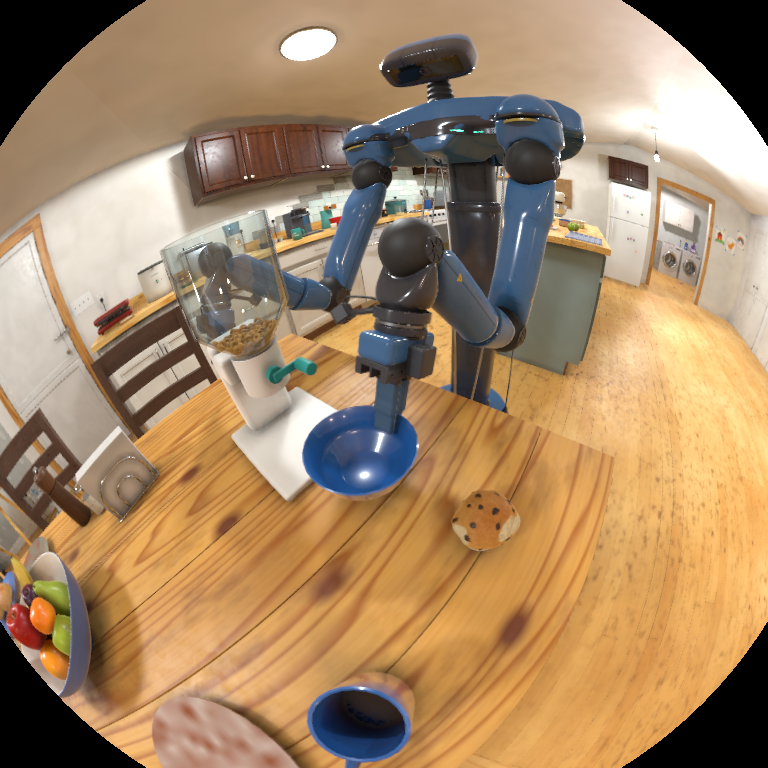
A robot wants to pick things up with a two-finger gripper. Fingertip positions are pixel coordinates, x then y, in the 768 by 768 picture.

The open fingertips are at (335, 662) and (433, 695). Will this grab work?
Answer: No

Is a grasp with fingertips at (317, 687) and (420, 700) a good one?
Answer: Yes

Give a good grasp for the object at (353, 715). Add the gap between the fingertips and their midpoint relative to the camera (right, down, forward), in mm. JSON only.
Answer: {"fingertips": [[339, 682], [415, 717]], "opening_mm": 90, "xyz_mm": [-8, 326, 139]}

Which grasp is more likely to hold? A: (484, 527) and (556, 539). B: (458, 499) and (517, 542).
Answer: B

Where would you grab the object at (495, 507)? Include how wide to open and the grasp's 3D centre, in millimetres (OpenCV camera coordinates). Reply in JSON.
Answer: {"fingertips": [[449, 509], [520, 538]], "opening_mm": 90, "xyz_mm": [112, 156, 260]}

